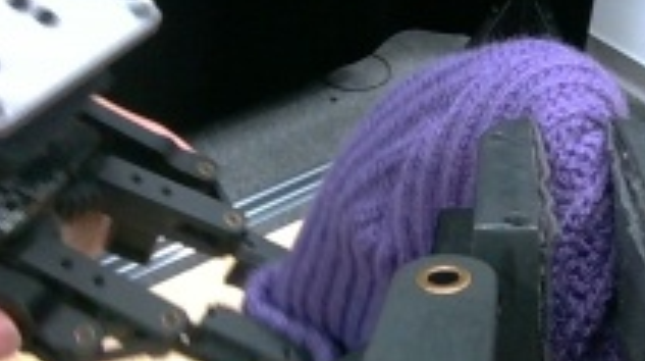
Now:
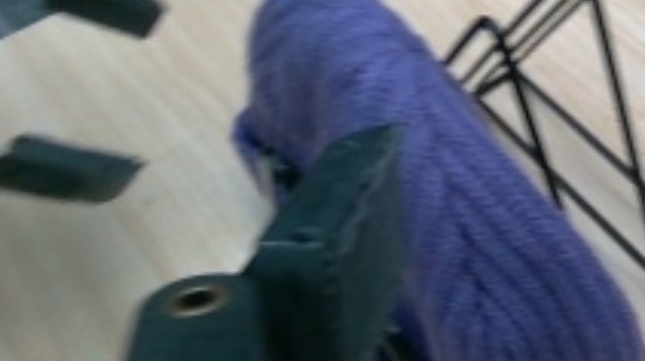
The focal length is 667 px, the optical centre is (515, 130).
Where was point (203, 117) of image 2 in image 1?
out of view
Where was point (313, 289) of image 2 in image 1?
on the gripper
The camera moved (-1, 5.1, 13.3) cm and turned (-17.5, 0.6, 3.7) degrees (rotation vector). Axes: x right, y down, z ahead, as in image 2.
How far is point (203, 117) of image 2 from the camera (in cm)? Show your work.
Same point in image 1: out of view, so can't triangulate
Depth: about 37.1 cm
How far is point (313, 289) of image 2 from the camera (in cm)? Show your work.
Same point in image 1: it moves with the camera, so can't triangulate
Depth: about 6.9 cm
